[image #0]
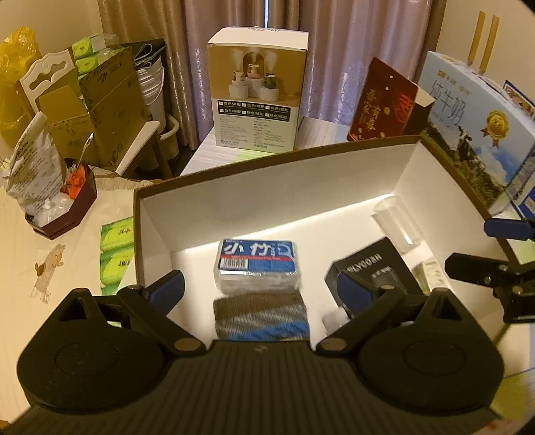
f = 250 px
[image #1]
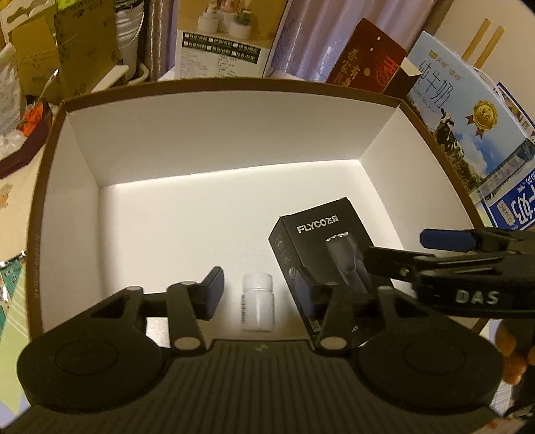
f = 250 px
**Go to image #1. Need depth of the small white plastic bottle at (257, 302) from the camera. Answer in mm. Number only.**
190

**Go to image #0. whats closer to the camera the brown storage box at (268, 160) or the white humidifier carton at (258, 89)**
brown storage box

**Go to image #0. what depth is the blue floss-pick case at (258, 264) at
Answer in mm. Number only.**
239

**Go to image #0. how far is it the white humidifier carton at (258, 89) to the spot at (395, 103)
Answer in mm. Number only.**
199

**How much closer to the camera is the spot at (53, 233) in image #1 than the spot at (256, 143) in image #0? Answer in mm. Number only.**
289

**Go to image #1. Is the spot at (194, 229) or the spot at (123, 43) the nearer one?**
spot at (194, 229)

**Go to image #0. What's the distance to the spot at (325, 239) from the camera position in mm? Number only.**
308

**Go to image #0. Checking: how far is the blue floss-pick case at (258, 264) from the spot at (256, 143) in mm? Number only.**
228

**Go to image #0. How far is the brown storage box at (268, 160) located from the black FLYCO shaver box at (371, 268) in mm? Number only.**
151

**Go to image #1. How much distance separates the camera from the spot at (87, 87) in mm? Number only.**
712

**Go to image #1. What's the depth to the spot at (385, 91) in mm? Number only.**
271

